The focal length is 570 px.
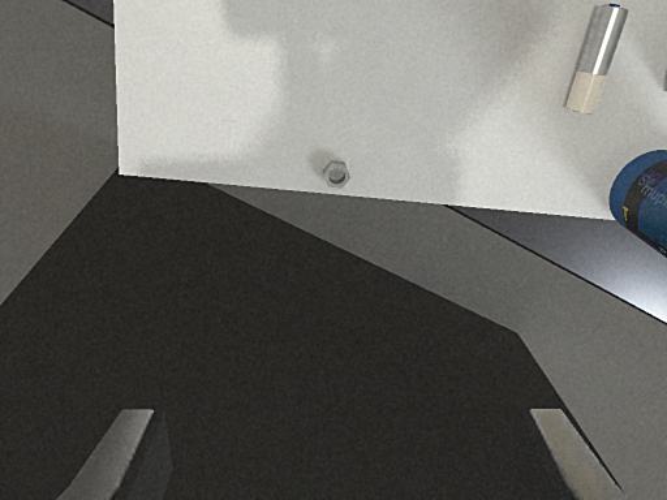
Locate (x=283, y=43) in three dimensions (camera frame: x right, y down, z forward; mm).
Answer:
(-24, -100, 276)

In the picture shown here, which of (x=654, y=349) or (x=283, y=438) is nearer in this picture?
(x=283, y=438)

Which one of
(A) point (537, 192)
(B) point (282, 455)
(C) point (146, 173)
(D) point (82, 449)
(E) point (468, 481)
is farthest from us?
(E) point (468, 481)

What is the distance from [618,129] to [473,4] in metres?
0.107

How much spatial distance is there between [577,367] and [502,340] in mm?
279

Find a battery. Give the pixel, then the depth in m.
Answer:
(597, 57), 0.278 m

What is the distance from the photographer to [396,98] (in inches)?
11.48

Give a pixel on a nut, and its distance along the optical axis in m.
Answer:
(341,180), 0.304 m

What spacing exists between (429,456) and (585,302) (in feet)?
2.346

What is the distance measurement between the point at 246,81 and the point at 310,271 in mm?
684

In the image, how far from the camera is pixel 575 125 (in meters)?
0.306

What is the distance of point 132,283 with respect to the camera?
2.175ft

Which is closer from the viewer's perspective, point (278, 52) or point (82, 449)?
point (278, 52)

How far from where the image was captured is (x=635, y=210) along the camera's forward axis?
302 mm

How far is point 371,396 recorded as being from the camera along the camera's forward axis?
725 millimetres

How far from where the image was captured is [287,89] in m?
0.285

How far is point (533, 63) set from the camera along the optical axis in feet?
0.951

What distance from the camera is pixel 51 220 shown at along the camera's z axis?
1.053m

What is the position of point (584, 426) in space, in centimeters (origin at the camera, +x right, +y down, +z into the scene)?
(61.2, 43.1, 139.1)
